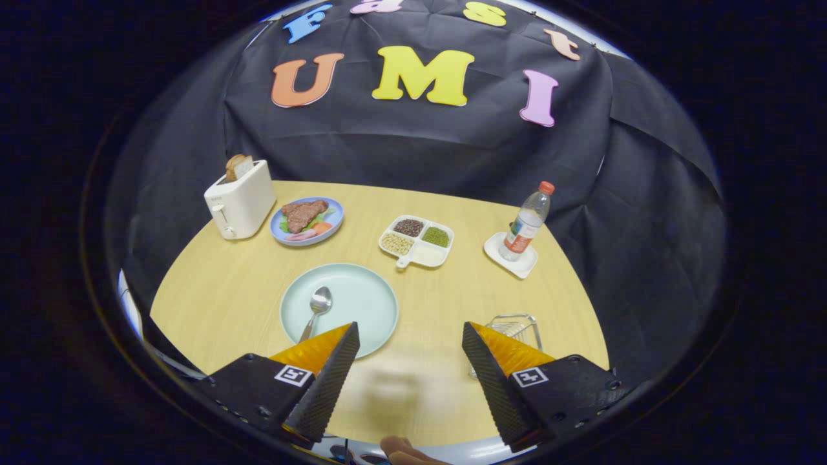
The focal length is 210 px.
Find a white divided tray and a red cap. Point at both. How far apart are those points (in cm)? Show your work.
White divided tray: pixel (424, 255), depth ≈ 46.3 cm
Red cap: pixel (547, 188), depth ≈ 36.6 cm
Difference in the image plane ≈ 30.7 cm
Depth difference = 46.3 − 36.6 = 9.7 cm
Total distance = √(difference in the image plane² + depth difference²) = √(30.7² + 9.7²) = 32.2 cm
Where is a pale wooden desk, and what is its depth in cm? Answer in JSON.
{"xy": [445, 303], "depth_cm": 37.9}
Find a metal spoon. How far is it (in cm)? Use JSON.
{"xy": [316, 309], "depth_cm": 31.1}
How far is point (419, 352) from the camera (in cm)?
29.1
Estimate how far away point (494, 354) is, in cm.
9.1
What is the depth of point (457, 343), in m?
0.310
